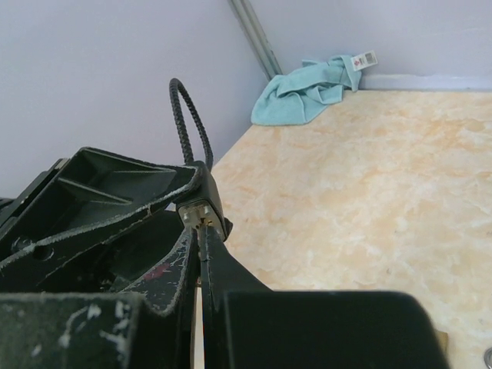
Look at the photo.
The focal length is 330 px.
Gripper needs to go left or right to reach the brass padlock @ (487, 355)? right
